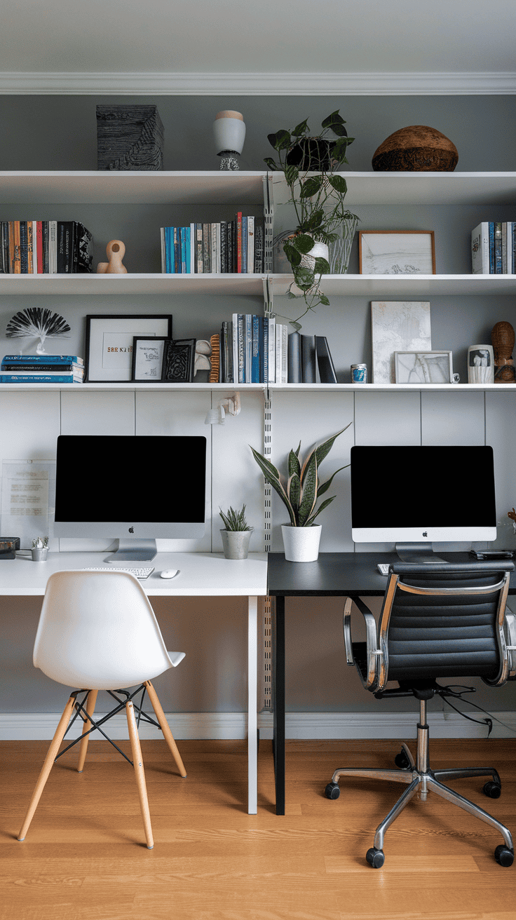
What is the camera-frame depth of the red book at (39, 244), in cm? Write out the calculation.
Edges: (39, 221), (39, 273)
Actual size across the view ≈ 21.0 cm
Apparent size = 273 − 221 = 52 px
Focal length ≈ 610 px
Depth = focal length × actual size ÷ apparent size = 610 × 21.0 ÷ 52 = 246.3 cm
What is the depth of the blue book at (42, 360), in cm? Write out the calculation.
Edges: (3, 358), (83, 361)
Actual size across the view ≈ 32.0 cm
Apparent size = √((83 − 3)² + (361 − 358)²) = 80 px
Depth = focal length × actual size ÷ apparent size = 610 × 32.0 ÷ 80 = 244.0 cm
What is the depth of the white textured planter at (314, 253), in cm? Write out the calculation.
Edges: (301, 258), (328, 258)
Actual size across the view ≈ 10.4 cm
Apparent size = 328 − 301 = 27 px
Depth = focal length × actual size ÷ apparent size = 610 × 10.4 ÷ 27 = 235.0 cm
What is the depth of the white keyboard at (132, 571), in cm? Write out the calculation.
Edges: (81, 570), (154, 569)
Actual size across the view ≈ 25.7 cm
Apparent size = √((154 − 81)² + (570 − 569)²) = 73 px
Depth = focal length × actual size ÷ apparent size = 610 × 25.7 ÷ 73 = 214.8 cm
